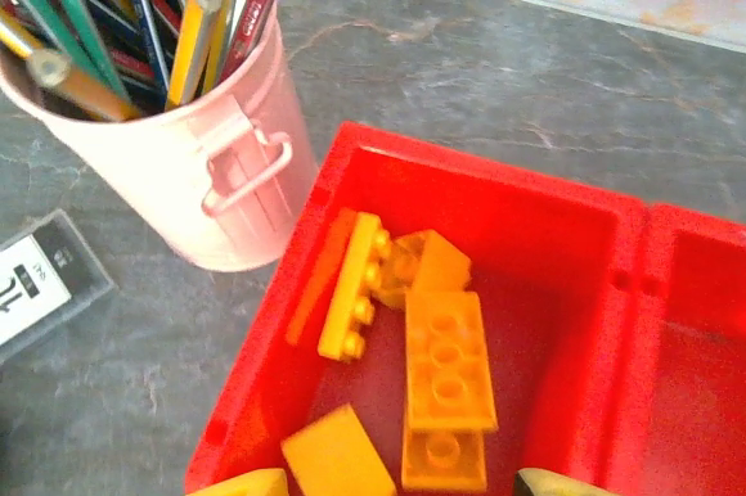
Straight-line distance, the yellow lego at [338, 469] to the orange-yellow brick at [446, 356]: 6.1 cm.
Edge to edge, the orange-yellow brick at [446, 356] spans 3.2 cm.
